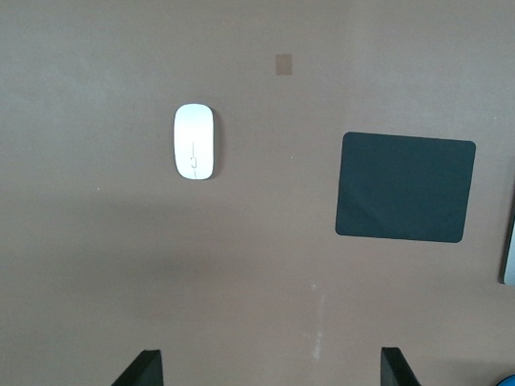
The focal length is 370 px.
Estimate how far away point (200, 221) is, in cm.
58.9
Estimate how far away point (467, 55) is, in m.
0.544
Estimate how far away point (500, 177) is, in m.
0.578
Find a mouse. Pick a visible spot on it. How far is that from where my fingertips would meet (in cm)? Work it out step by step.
Where the fingertips would meet: at (273, 355), depth ≈ 16.4 cm
Mouse: at (193, 128), depth ≈ 55.4 cm
Ahead = object depth - fingertip depth = 55.4 - 16.4 = 39.0 cm
Right of the fingertips ≈ -14.5 cm
Down from the fingertips ≈ -19.4 cm
Straight-line distance = √(ahead² + right² + down²) = √(39.0² + (-14.5)² + (-19.4)²) = 45.9 cm
